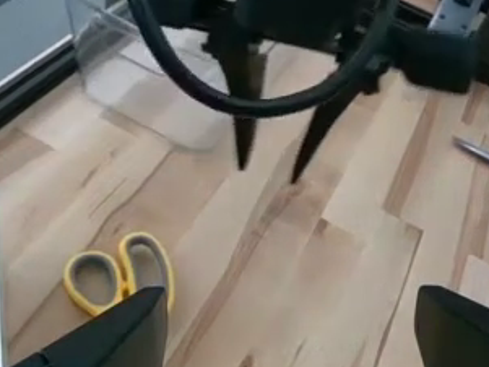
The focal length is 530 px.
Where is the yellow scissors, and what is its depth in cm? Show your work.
Position in the image: (104, 281)
Opposite edges: (63, 277), (172, 270)
Span in pixels = √((172 - 63)² + (277 - 270)²) = 109 px
Actual span ≈ 7.6 cm
Depth = focal length · actual span / span in pixels = 530 · 7.6 / 109 = 37.0 cm
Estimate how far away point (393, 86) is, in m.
0.60
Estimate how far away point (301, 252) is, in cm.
43.4
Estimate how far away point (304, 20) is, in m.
0.24
